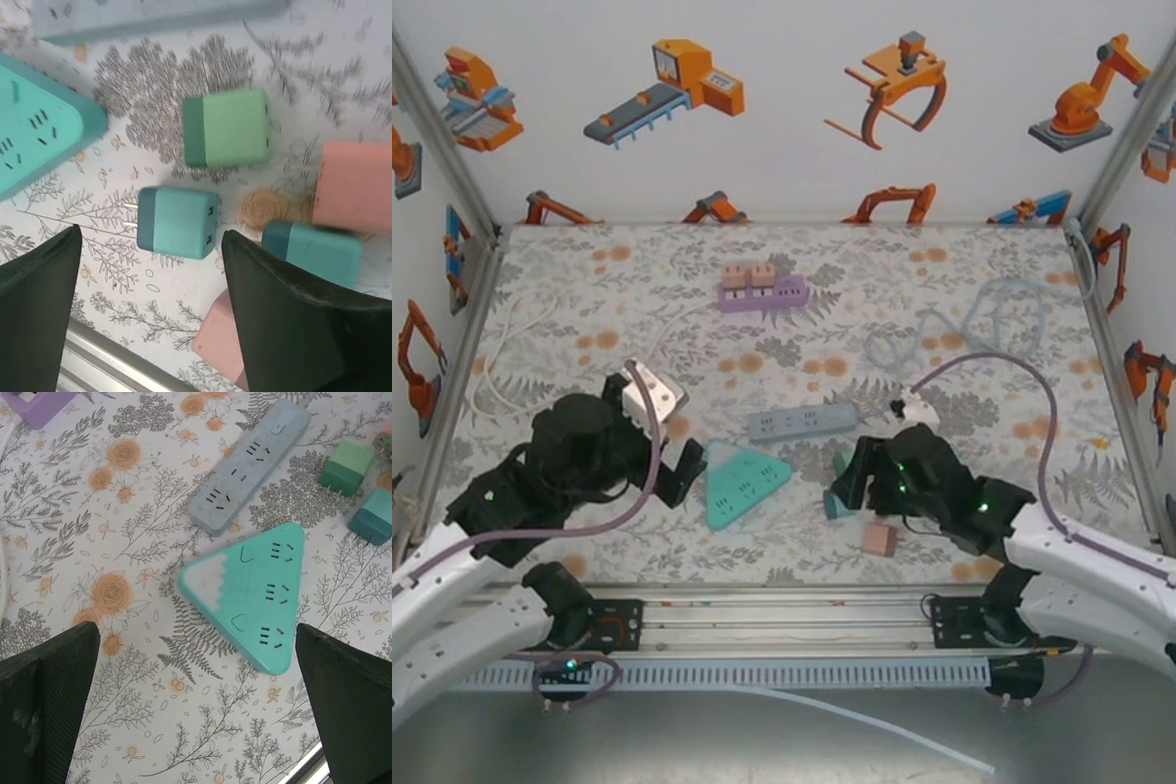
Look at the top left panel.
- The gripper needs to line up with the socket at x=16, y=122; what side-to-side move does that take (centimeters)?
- Just about 10.3cm left.
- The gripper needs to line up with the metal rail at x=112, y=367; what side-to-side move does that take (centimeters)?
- Just about 3.3cm left.
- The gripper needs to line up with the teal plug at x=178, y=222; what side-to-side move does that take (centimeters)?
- Just about 1.5cm right.
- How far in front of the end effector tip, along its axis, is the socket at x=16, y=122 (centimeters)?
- The socket at x=16, y=122: 11.3cm.
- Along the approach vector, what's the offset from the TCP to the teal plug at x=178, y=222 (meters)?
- The teal plug at x=178, y=222: 0.030m.
